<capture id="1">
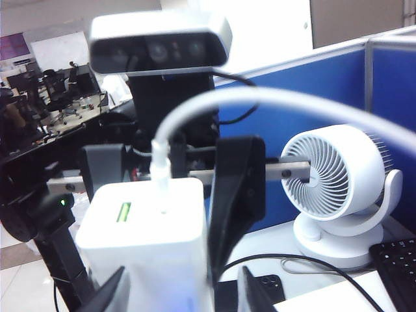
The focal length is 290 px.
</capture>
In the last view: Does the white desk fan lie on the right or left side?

right

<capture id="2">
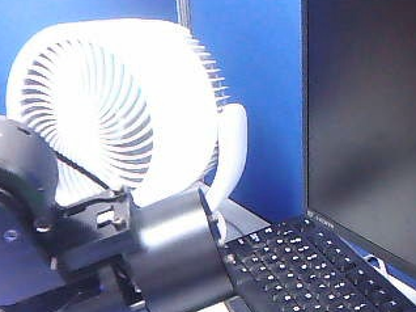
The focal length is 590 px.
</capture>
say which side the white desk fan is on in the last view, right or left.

left

